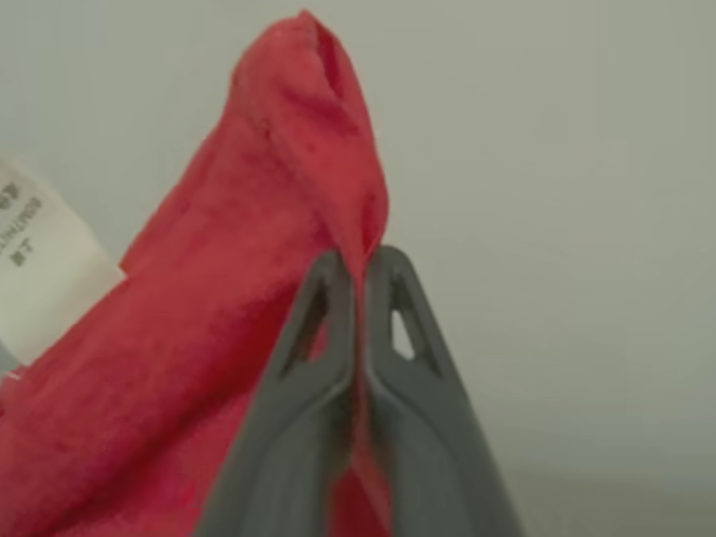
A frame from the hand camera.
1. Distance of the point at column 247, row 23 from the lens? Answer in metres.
0.484 m
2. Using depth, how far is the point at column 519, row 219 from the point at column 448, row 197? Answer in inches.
2.0 in
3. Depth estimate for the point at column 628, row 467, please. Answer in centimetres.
51.5 cm
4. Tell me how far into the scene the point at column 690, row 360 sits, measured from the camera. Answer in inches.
18.7 in
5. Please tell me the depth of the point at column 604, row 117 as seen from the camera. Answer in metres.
0.436 m
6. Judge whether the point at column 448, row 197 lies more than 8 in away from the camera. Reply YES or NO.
YES
